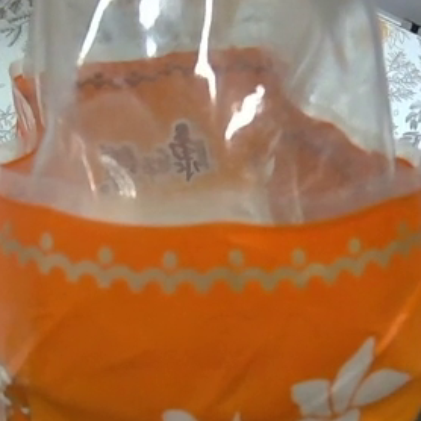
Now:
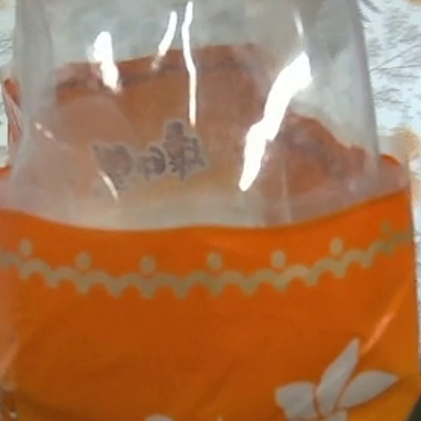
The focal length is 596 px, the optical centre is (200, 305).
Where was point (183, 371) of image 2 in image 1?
moved
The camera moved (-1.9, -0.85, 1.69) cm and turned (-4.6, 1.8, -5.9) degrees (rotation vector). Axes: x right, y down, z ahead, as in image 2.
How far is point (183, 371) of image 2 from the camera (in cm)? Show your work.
Match in image 1: it moved, so can't triangulate
Depth ~ 5.5 cm
